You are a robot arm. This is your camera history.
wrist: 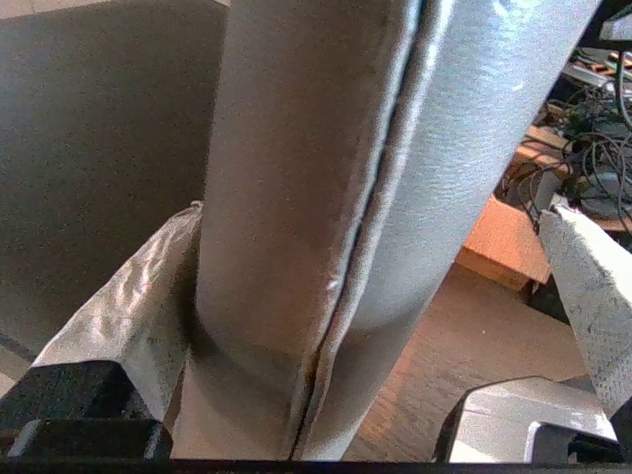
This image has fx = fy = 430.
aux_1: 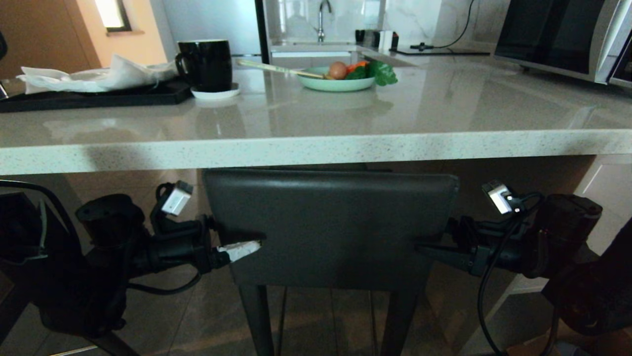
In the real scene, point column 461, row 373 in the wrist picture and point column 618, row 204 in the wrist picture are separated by 43.7 cm, point to point.
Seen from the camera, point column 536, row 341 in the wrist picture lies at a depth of 83.8 cm.
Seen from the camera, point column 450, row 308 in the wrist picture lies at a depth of 88.1 cm.
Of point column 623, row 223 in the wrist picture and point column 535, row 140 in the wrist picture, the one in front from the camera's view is point column 623, row 223 in the wrist picture.
